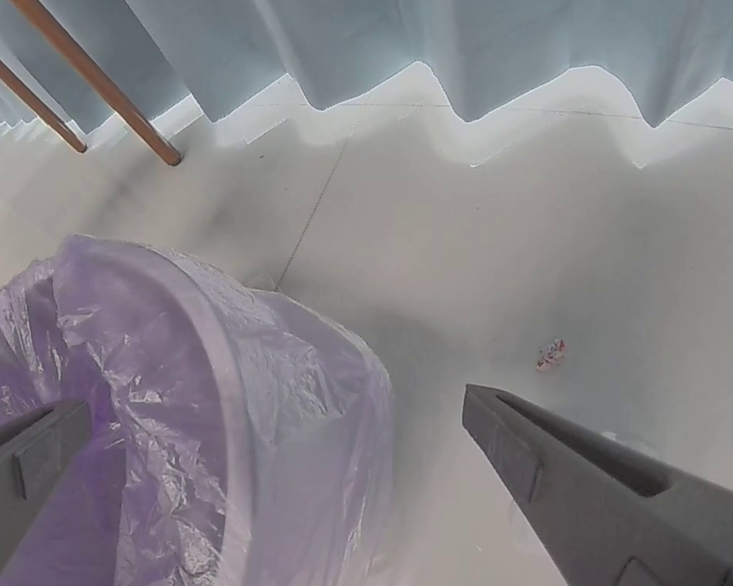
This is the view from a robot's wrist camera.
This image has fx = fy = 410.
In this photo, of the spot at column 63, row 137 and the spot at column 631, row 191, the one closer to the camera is the spot at column 631, row 191.
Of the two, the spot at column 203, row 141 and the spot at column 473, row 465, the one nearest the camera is the spot at column 473, row 465.
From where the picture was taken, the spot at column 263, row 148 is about fifty centimetres away.
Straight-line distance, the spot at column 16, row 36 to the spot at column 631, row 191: ninety-two centimetres.
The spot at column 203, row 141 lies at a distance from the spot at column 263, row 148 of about twelve centimetres.
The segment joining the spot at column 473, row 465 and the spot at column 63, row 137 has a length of eighty-nine centimetres.
